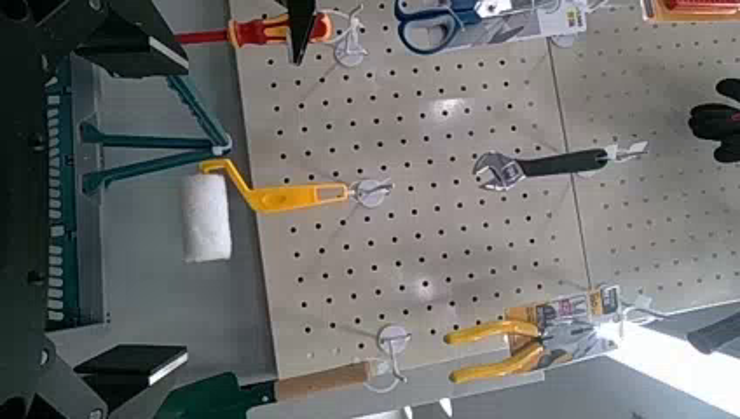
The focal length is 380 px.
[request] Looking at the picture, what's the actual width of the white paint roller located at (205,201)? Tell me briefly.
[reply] The width of the white paint roller located at (205,201) is 3.7 cm.
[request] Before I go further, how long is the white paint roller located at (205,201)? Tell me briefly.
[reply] The actual length of the white paint roller located at (205,201) is close to 7.5 cm.
